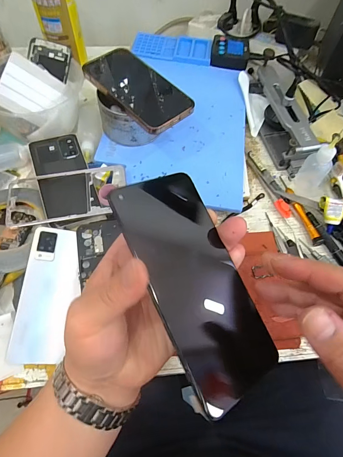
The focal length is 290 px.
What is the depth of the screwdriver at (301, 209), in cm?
42.4
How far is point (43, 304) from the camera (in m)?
0.342
